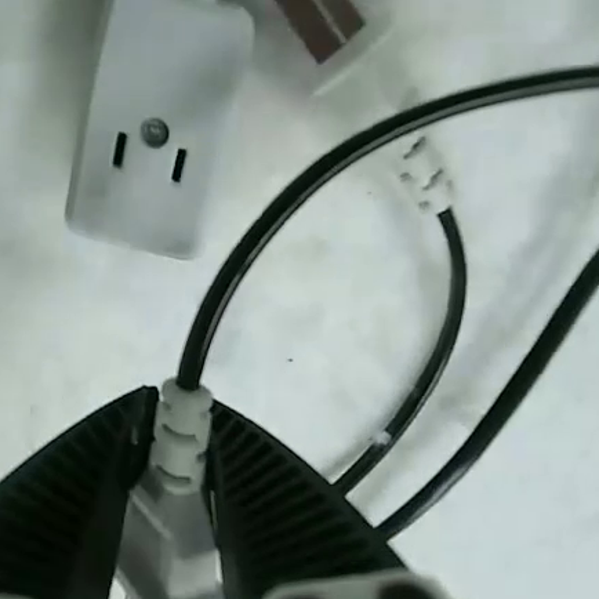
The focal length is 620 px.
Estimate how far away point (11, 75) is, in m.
0.137
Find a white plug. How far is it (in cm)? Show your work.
Position in the image: (173, 60)
Opposite edges: (89, 104), (224, 136)
Size in pixels = √((224 - 89)² + (136 - 104)²) = 139 px
Real size ≈ 2.7 cm
Depth = focal length · real size / size in pixels = 620 · 2.7 / 139 = 12.0 cm
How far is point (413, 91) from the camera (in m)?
0.135
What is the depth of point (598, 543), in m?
0.196
